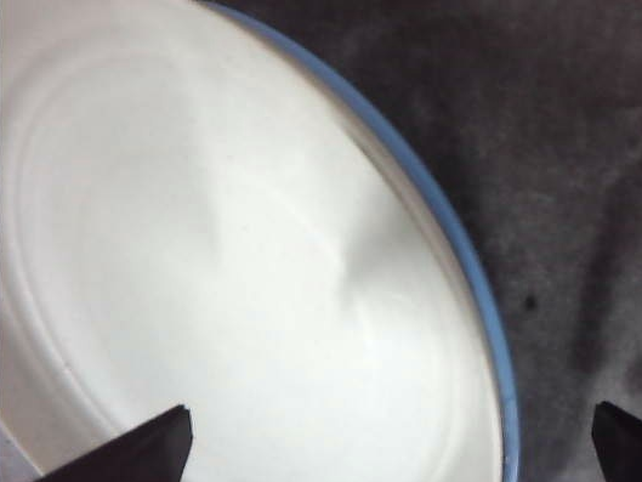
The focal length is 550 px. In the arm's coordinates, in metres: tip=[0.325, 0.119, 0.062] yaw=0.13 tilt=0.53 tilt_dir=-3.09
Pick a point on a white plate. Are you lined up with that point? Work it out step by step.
White plate: at (219, 245)
Spot straight below the gripper: (446, 373)
Gap right in the image ≈ -0.076 m
Gap up in the image ≈ 0.025 m
Image right, in the arm's axes = (cos(yaw), sin(yaw)) = (cos(0.13), sin(0.13)) = (0.992, 0.130)
Image up, in the arm's axes = (-sin(yaw), cos(yaw)) = (-0.130, 0.992)
Move = gap right × image right + gap up × image up = -0.076 × (0.992, 0.130) + 0.025 × (-0.130, 0.992) = (-0.079, 0.015) m
Goal = tip + move = (0.325, 0.119) + (-0.079, 0.015) = (0.246, 0.134) m
Distance to move = √((-0.079)² + 0.015²) = 0.080 m
Lined up (within 0.02 m)? 0.080 ≥ 0.02, so no
